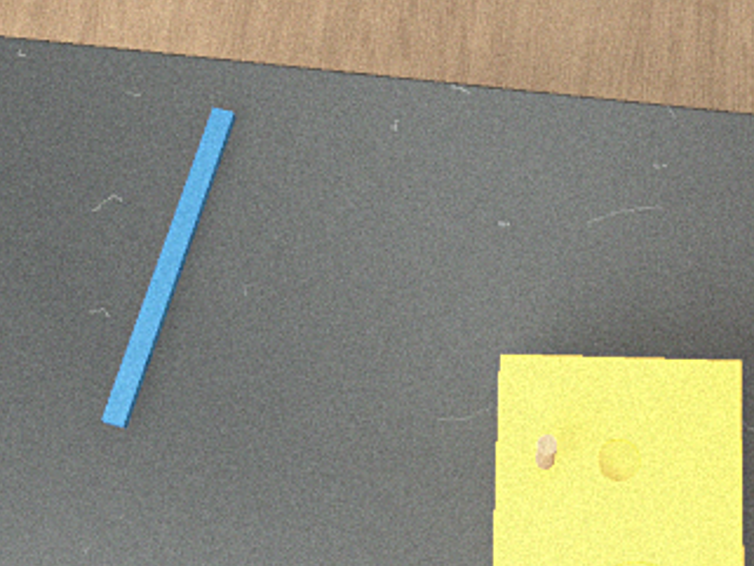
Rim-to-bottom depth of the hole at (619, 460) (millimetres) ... 5
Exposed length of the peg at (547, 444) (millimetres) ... 32
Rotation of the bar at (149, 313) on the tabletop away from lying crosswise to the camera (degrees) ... 73
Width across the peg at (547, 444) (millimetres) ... 6
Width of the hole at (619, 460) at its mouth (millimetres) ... 14
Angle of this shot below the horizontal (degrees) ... 73
